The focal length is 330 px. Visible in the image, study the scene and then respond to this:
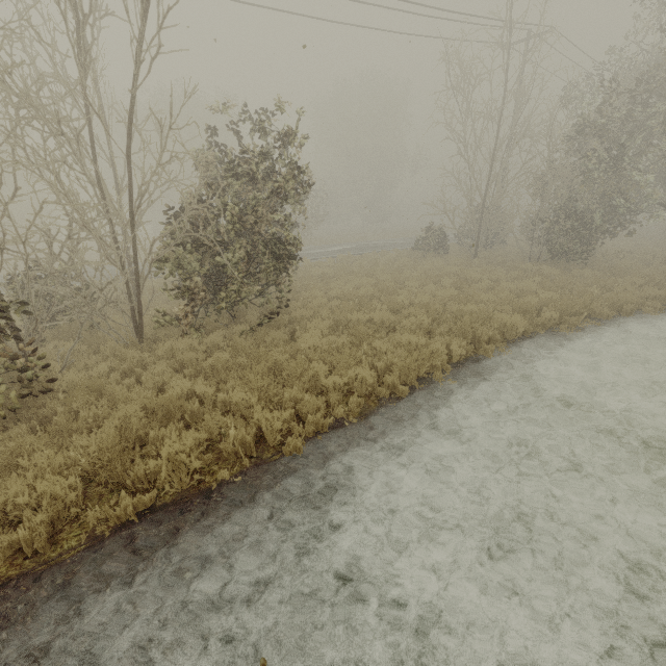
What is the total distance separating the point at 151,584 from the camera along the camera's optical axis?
10.9ft

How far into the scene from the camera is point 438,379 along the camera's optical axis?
690cm

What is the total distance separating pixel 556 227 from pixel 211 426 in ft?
57.1

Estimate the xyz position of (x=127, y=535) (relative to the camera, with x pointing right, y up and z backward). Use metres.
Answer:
(-2.33, -2.29, -3.77)

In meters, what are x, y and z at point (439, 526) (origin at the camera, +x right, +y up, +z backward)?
(1.27, -2.29, -3.95)

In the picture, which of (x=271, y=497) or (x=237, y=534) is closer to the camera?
(x=237, y=534)

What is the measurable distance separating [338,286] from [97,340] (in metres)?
8.39

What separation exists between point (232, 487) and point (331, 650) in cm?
211

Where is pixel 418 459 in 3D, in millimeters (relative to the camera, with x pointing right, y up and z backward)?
(1263, -1860, -4898)

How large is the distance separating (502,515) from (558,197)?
57.5ft

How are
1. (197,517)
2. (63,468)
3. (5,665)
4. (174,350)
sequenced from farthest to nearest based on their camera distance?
(174,350) → (63,468) → (197,517) → (5,665)

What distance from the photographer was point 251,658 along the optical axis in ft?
9.27

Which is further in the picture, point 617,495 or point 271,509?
point 617,495

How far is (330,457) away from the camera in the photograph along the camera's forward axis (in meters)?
4.89

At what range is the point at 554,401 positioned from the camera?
629 centimetres

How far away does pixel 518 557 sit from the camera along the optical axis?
3623 mm

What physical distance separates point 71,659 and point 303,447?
3019 millimetres

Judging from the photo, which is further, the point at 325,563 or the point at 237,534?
the point at 237,534

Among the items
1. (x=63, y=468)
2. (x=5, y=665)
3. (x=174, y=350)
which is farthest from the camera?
(x=174, y=350)

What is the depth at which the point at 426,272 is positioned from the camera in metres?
14.7

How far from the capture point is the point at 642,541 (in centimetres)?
382

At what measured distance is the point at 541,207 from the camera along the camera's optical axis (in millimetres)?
16562

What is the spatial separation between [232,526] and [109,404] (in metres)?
3.31
